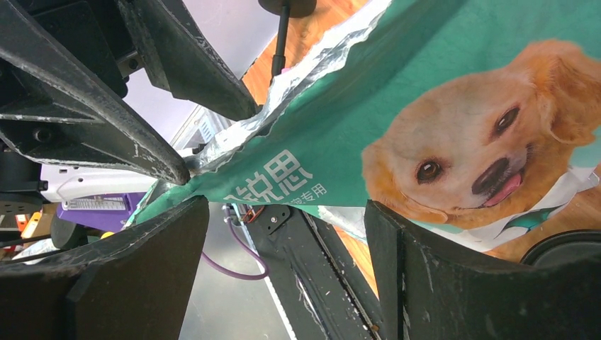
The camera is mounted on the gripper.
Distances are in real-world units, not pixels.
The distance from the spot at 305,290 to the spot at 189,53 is 42.8 centimetres.
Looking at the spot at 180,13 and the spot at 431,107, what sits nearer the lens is the spot at 431,107.
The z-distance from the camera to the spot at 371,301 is 42.4 centimetres.
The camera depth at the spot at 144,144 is 11.7 centimetres.
